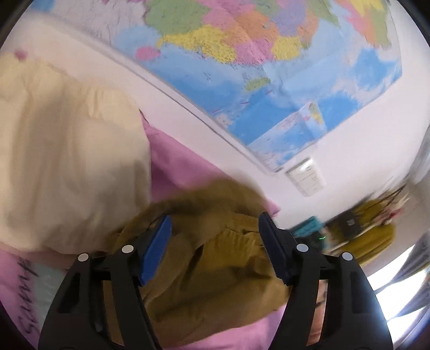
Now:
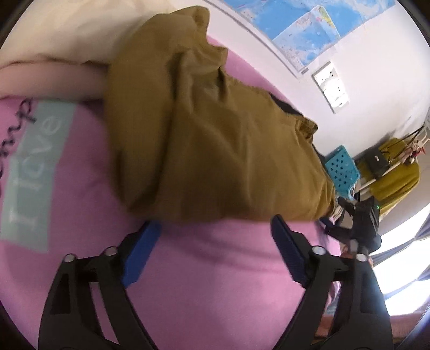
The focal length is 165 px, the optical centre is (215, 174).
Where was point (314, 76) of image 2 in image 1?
[288, 172]
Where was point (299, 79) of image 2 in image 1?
[272, 177]
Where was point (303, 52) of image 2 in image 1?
[280, 154]
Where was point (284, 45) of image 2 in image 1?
[259, 150]
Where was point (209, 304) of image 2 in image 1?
out of view
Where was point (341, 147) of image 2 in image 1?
[313, 217]
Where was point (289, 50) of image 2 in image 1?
[265, 154]
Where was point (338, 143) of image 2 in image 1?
[309, 215]
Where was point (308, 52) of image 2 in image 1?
[285, 153]
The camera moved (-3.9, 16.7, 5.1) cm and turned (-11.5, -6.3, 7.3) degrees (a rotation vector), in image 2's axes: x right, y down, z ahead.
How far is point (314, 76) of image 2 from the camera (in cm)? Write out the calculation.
In image 1: (288, 172)
Lens distortion: too large to triangulate
Depth ≈ 35.7 cm
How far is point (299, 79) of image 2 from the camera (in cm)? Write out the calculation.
In image 1: (272, 177)
Lens distortion: too large to triangulate
Depth ≈ 36.8 cm
